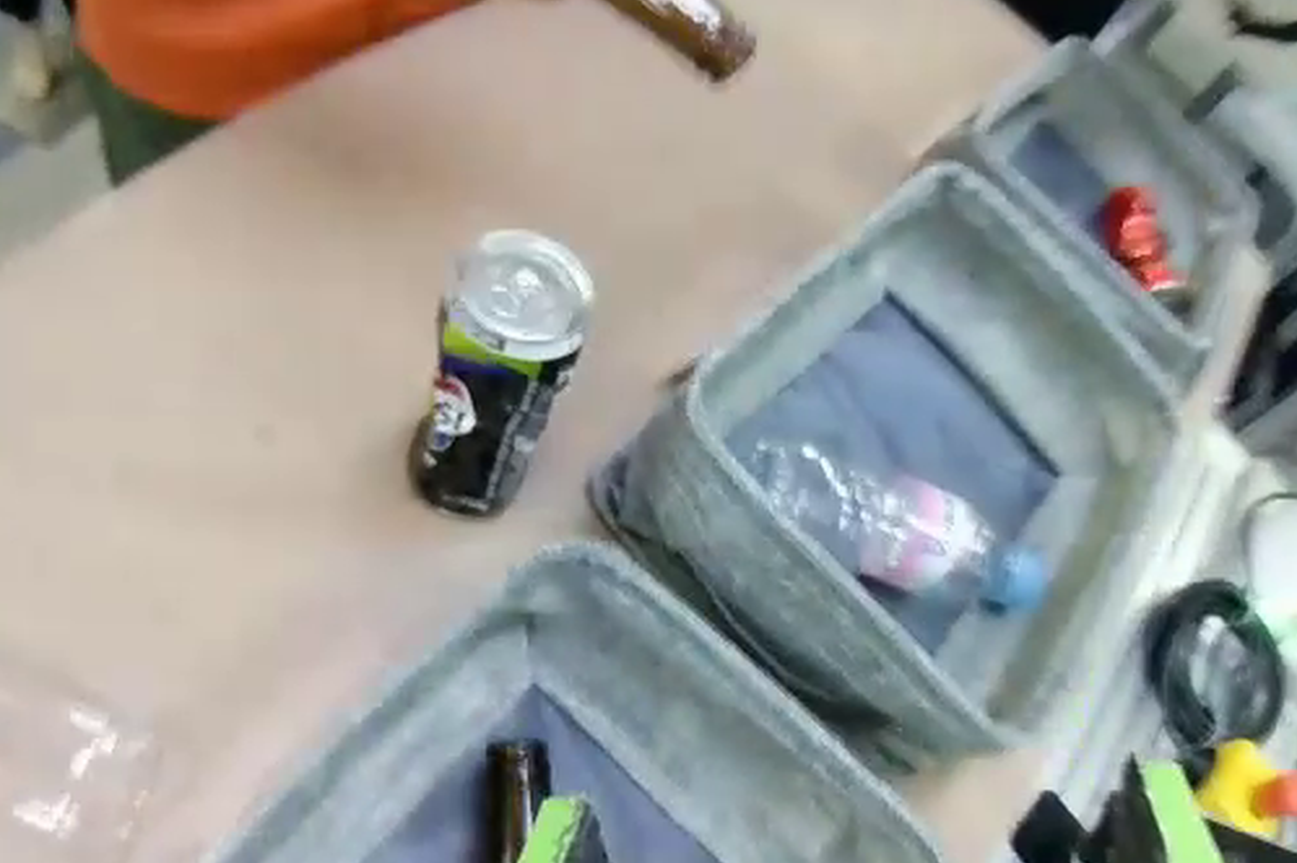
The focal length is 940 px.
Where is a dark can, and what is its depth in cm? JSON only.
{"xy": [518, 305], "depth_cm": 33.4}
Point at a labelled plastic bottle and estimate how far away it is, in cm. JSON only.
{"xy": [898, 528], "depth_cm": 45.1}
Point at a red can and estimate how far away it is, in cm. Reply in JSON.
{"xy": [1129, 227], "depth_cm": 64.8}
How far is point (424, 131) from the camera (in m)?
0.513
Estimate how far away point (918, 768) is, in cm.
44.6
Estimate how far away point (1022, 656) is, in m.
0.469
